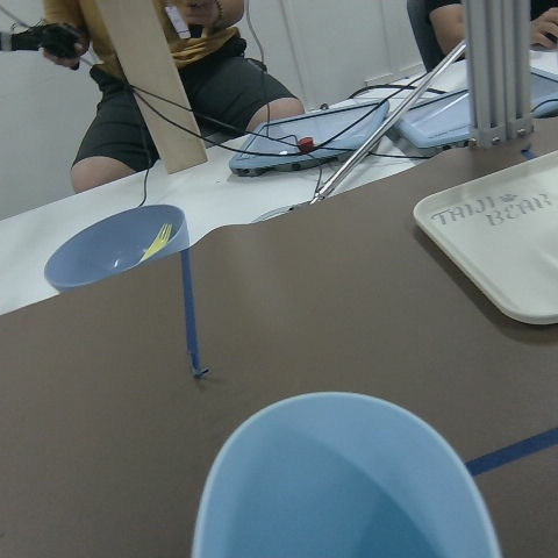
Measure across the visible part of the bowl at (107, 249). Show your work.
True size ≈ 19.5 cm
Edge pixels: (44, 270), (183, 219)
Size in pixels = √((183 − 44)² + (270 − 219)²) = 148 px
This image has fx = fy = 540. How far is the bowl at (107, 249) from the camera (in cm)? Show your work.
Distance from the camera = focal length × true size / size in pixels = 540 × 19.5 / 148 = 71.1 cm
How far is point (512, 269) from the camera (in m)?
0.44
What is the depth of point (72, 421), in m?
0.44
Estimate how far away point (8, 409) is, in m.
0.48
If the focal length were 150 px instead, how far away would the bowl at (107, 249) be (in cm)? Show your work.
Distance from the camera = focal length × true size / size in pixels = 150 × 19.5 / 148 = 19.8 cm
